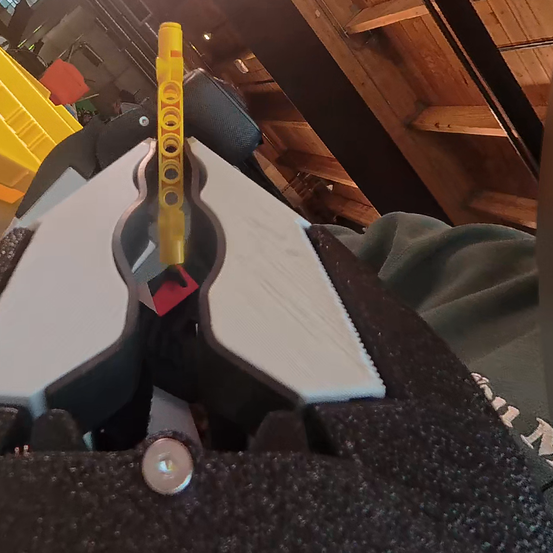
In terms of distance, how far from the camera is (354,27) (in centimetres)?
390.3

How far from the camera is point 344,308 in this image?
0.085 m

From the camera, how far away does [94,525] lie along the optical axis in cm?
5.0

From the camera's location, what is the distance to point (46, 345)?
67mm

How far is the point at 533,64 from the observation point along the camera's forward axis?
3.439m

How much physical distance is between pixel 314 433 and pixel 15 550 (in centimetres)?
3.9

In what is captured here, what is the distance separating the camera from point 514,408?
30.2 centimetres

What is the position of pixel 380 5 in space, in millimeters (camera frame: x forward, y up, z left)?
(3796, 2445, -915)

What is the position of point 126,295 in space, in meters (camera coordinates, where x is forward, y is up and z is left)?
(0.077, -0.003, 0.028)

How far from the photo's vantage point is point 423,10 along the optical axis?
10.481ft

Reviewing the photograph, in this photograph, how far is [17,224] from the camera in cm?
20.9

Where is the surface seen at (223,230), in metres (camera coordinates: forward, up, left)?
(0.096, 0.011, 0.012)

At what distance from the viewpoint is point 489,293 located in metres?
0.373
